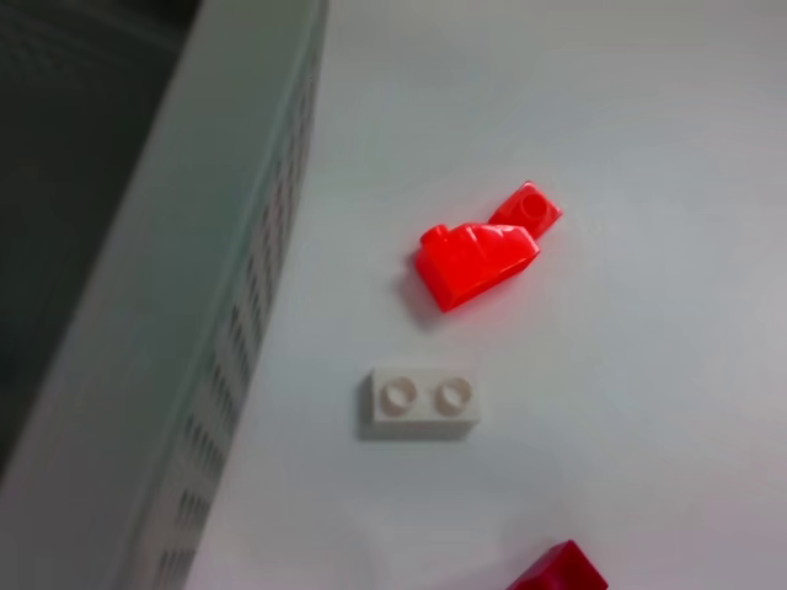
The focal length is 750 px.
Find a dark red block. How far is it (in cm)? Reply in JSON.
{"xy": [560, 569], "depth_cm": 19.8}
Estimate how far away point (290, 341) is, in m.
0.223
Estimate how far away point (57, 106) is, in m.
0.231
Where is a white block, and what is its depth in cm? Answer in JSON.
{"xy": [421, 401], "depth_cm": 21.2}
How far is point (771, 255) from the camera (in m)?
0.253
